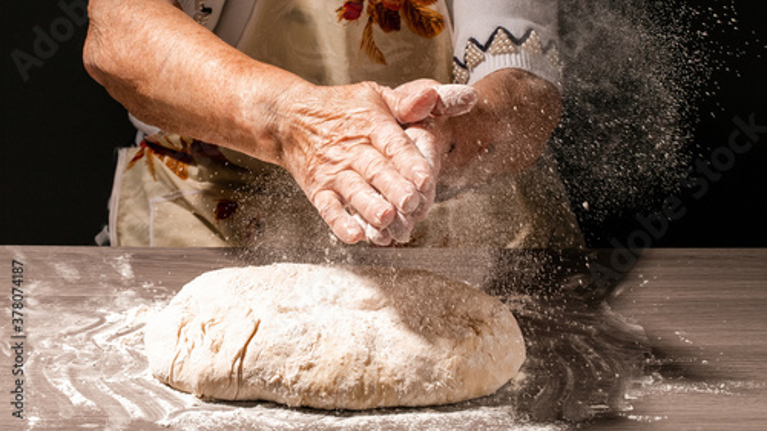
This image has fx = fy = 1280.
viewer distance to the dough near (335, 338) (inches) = 43.2
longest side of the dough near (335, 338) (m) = 0.325
